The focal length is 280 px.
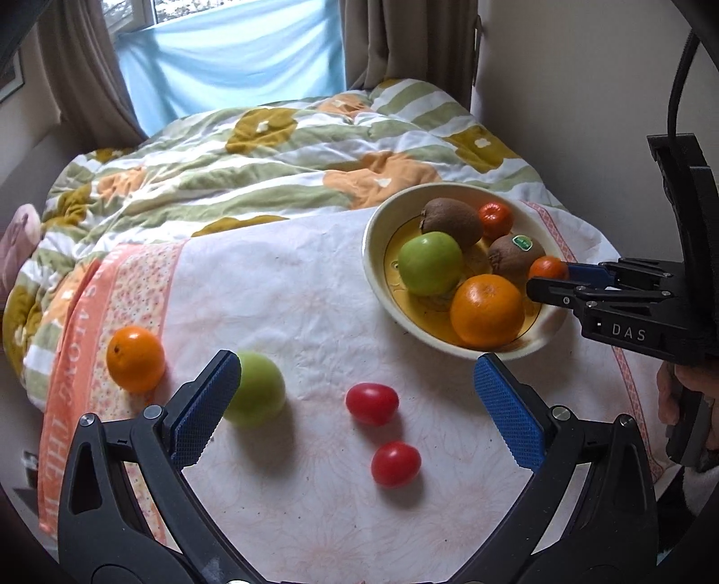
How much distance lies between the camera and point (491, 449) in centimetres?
15.7

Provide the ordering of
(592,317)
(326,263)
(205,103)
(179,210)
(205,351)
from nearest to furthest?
(592,317) → (205,351) → (326,263) → (179,210) → (205,103)

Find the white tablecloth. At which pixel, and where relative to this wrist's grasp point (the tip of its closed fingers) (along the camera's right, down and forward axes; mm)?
[292,288], offset (-59, -23, 116)

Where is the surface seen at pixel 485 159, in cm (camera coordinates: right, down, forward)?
(36.0, -32.6, 67.5)

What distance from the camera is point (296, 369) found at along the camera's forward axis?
0.660ft

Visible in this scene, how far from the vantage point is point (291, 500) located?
140 mm

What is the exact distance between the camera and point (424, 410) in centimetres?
18.0

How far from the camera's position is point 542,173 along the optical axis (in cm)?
81.0

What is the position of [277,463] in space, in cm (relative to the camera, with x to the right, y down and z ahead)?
(-5.8, 13.4, 15.7)

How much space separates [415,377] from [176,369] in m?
0.205

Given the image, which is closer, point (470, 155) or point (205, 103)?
point (470, 155)

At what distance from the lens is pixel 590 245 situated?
0.257 m

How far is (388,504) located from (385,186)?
0.589 metres

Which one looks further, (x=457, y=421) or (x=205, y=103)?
(x=205, y=103)

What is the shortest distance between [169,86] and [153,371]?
149.9cm

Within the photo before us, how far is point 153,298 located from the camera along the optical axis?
0.240m

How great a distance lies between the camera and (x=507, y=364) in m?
0.195

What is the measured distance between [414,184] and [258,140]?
0.499m
